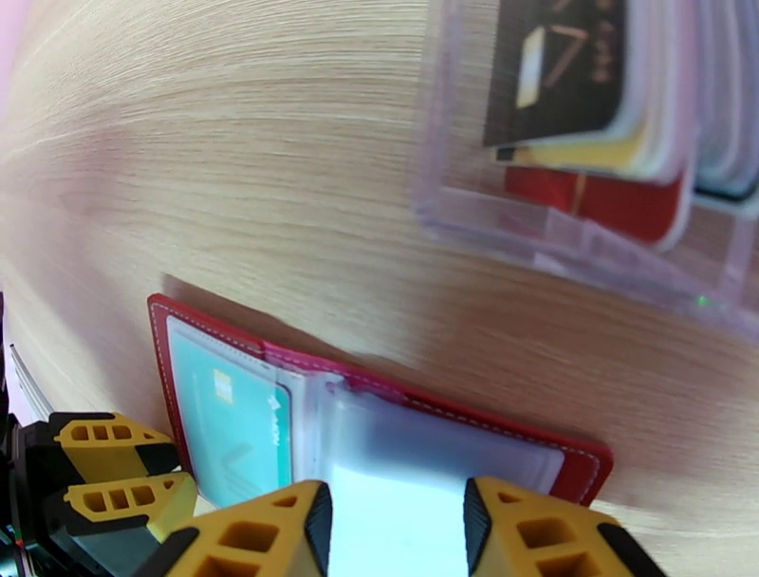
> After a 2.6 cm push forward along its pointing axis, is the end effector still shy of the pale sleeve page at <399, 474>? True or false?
false
